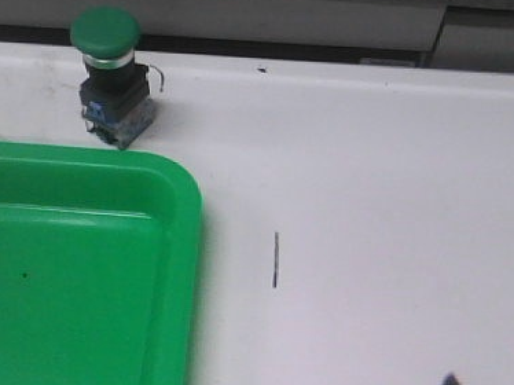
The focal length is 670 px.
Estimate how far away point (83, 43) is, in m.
0.364
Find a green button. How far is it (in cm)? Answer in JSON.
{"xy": [106, 32], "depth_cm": 36.8}
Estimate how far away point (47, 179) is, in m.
0.379
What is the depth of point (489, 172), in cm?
42.3
